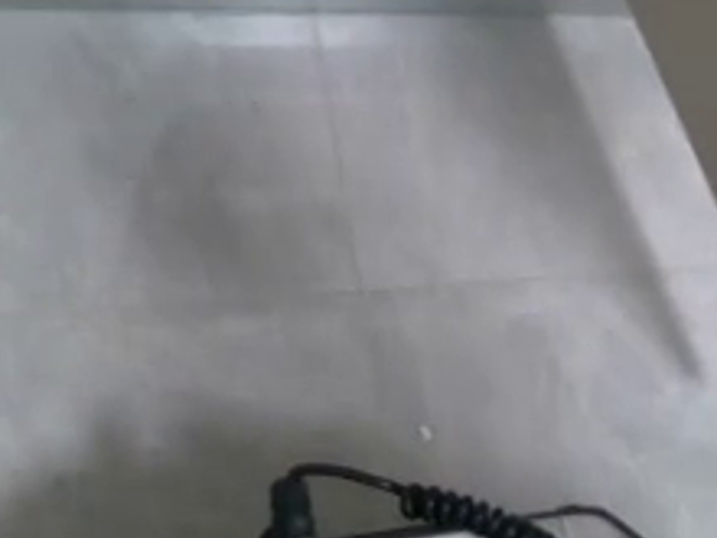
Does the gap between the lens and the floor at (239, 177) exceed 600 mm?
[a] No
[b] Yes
[b] Yes
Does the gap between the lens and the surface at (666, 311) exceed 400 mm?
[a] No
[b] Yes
[b] Yes
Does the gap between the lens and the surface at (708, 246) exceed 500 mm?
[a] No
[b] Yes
[b] Yes
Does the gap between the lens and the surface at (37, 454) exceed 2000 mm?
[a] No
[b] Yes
[a] No
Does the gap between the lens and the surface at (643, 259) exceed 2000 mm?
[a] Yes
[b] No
[b] No
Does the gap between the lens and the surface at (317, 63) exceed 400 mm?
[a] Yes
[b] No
[a] Yes
